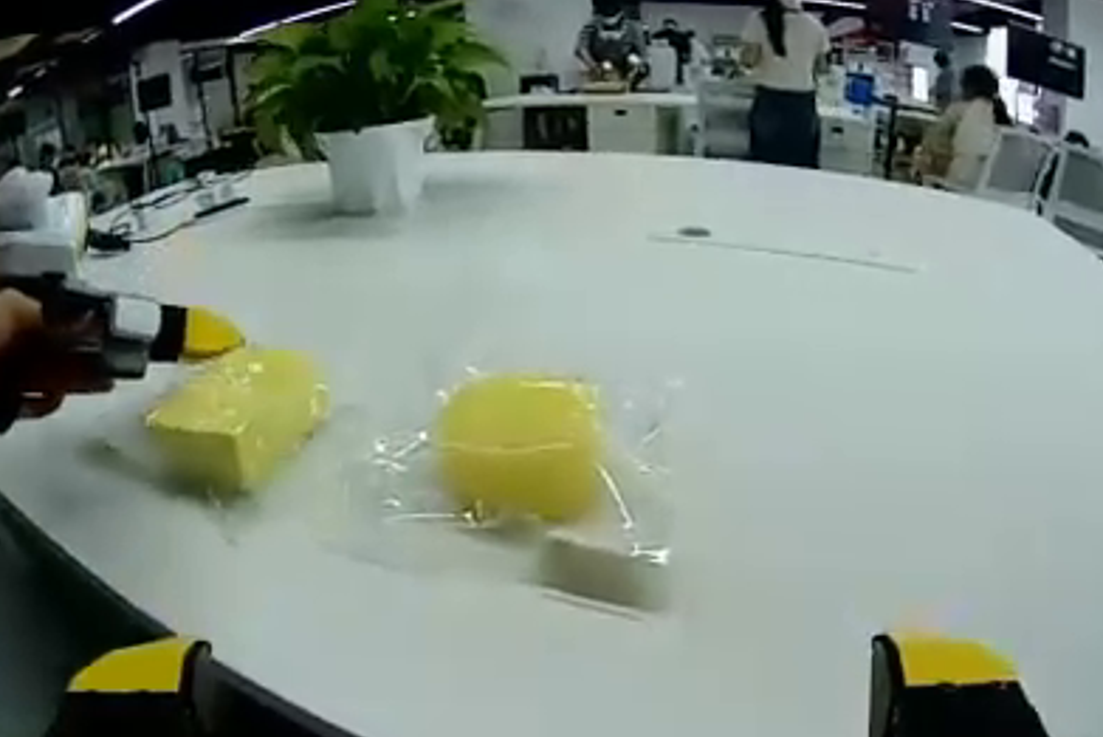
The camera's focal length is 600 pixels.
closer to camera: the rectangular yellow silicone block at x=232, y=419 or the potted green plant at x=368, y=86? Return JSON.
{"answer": "rectangular yellow silicone block"}

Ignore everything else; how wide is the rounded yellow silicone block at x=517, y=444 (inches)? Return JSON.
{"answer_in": 3.0}

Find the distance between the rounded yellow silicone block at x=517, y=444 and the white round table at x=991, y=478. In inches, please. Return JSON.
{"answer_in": 10.3}

